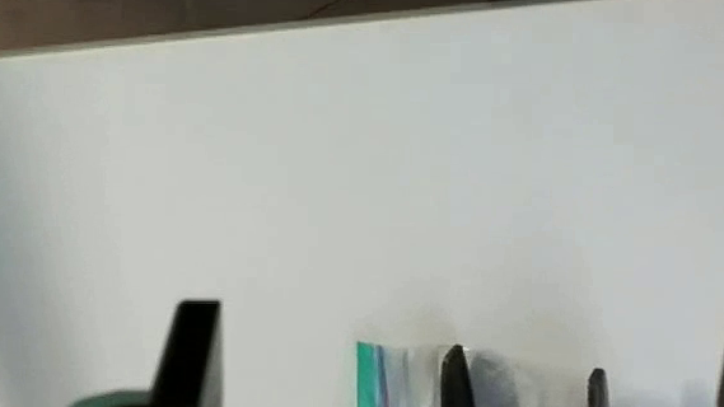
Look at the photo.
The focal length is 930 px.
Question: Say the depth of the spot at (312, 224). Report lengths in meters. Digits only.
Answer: 0.451

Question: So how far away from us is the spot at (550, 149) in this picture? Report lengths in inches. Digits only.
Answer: 16.7

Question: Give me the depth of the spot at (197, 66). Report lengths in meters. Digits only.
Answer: 0.437

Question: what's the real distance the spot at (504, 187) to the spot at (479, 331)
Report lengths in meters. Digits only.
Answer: 0.073

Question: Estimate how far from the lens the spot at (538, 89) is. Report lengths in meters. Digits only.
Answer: 0.418

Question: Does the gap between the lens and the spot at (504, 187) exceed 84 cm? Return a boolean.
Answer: False

